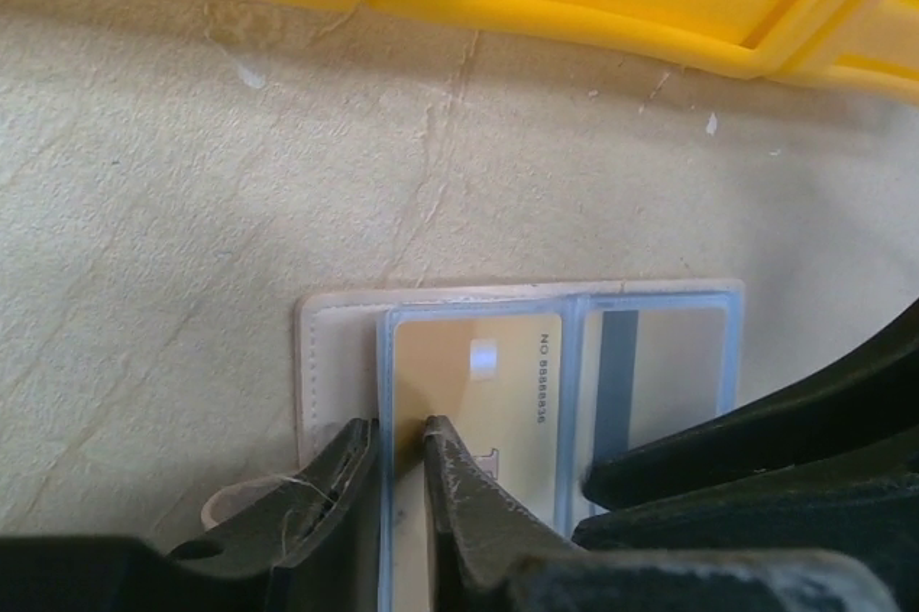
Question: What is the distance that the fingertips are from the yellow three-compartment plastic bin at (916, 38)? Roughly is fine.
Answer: 7 inches, roughly.

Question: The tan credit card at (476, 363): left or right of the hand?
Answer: That's right.

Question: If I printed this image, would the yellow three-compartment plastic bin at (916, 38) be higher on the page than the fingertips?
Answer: Yes.

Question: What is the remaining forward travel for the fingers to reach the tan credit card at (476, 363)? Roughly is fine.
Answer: The tan credit card at (476, 363) is 1 inch ahead.

